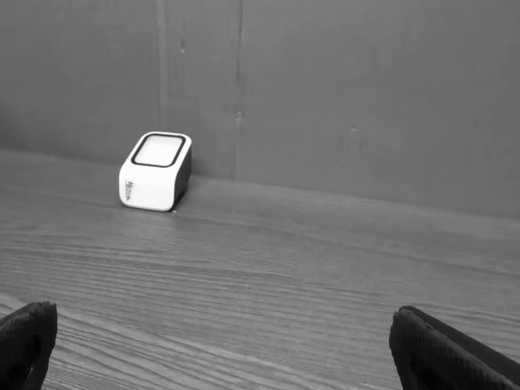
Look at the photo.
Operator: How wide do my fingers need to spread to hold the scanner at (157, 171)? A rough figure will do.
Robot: 11 centimeters.
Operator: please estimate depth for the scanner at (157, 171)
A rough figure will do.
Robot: 52 centimeters.
